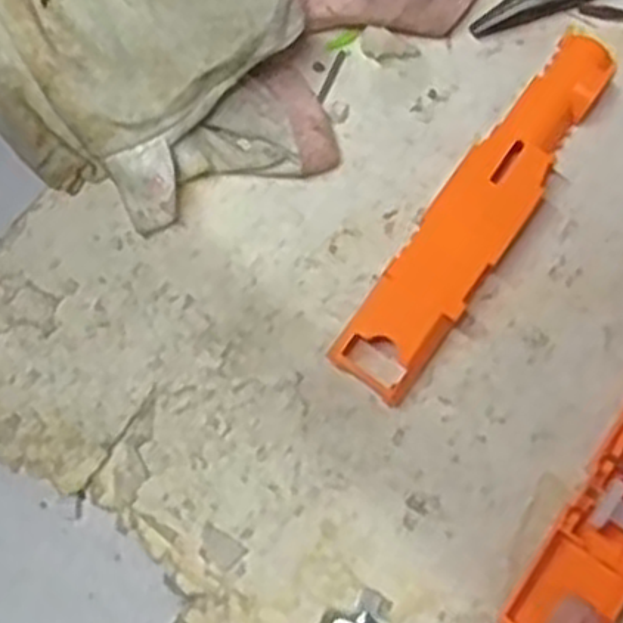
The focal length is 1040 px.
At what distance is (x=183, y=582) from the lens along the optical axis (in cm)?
27.9

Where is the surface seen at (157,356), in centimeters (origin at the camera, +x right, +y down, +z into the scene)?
(-4.3, 1.2, 29.0)

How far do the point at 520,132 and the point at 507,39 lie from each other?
0.035m

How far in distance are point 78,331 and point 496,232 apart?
0.119m

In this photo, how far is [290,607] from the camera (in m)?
0.280

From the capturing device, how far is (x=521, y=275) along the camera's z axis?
29.5 centimetres

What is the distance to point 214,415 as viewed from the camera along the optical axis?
0.287 m

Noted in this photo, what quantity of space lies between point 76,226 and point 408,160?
9.8cm

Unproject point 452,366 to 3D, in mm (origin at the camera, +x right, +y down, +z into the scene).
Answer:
(38, 15, 290)

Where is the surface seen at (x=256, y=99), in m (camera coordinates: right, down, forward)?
(-0.016, -0.061, 0.295)

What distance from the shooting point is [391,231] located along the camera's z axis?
0.297 metres

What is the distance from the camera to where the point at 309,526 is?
0.283 metres

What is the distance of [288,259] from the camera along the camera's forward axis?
11.63 inches

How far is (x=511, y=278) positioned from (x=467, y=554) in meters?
0.075

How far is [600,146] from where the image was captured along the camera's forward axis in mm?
301

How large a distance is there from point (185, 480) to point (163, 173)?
0.276 ft

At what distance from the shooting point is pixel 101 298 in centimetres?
29.3
